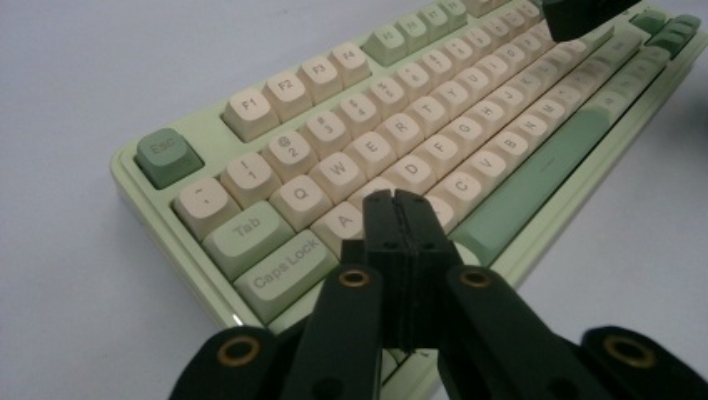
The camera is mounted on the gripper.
The depth of the green-and-cream keyboard at pixel 468,125 is 16.8cm.
The spot at pixel 451,107 and the green-and-cream keyboard at pixel 468,125 are 1.4cm apart.
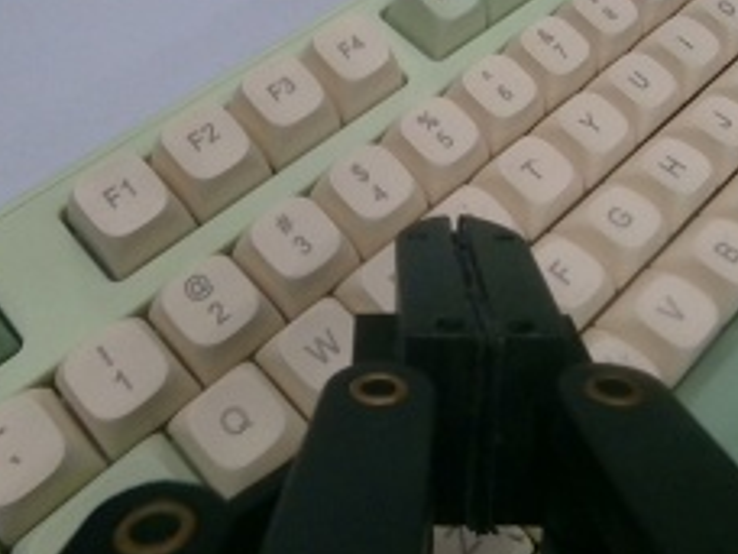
The depth of the keyboard at pixel 665,105 is 15.5cm.
The keyboard at pixel 665,105 and the spot at pixel 629,92 are 0.9cm apart.
